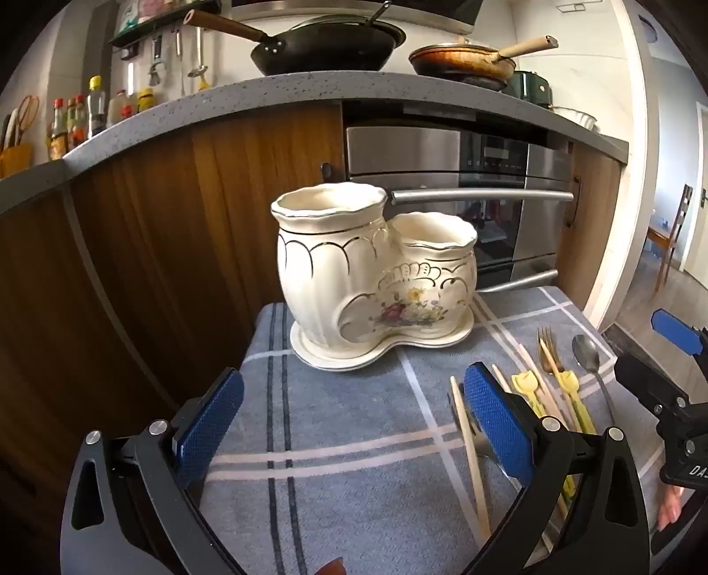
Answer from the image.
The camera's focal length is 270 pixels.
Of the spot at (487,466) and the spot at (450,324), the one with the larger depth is the spot at (450,324).
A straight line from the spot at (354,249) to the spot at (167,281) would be 37.0 cm long.
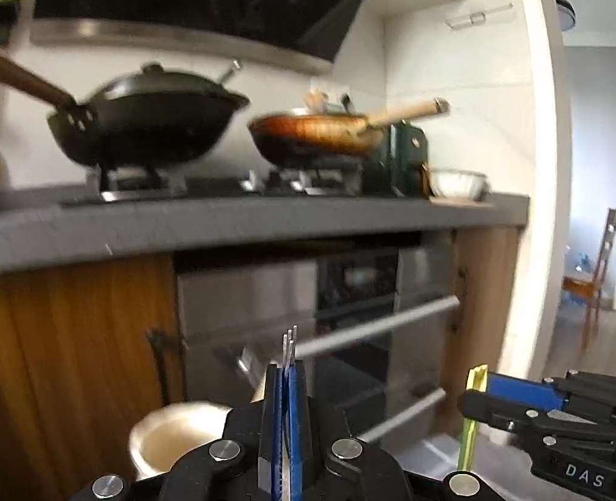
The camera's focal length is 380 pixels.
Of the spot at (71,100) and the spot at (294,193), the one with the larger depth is the spot at (294,193).
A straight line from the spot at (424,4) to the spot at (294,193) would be 111.9 cm long.
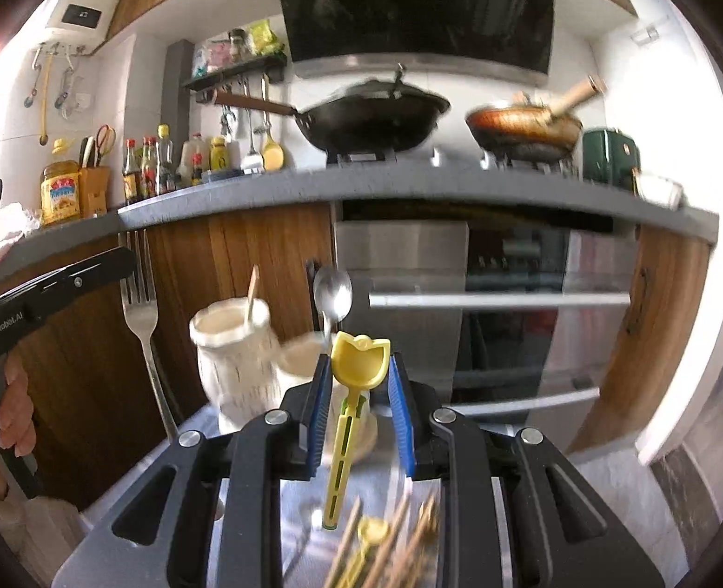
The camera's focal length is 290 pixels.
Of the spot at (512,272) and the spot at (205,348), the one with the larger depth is the spot at (512,272).
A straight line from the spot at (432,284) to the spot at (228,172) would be 60.2 cm long.
